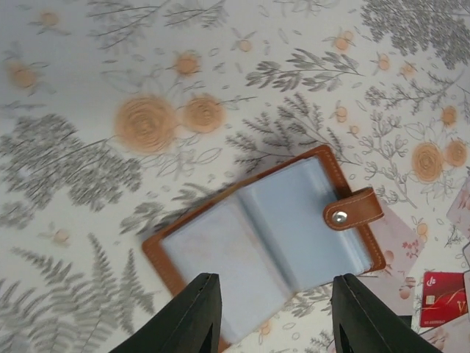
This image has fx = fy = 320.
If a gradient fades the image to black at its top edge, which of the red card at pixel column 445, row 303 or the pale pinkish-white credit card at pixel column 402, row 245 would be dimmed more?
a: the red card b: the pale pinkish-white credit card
b
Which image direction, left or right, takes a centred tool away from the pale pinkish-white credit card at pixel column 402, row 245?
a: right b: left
b
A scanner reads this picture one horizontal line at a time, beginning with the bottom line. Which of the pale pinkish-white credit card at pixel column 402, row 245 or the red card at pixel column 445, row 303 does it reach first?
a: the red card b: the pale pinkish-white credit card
a
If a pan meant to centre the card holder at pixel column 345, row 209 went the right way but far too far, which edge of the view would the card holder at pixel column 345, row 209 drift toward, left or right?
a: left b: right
a
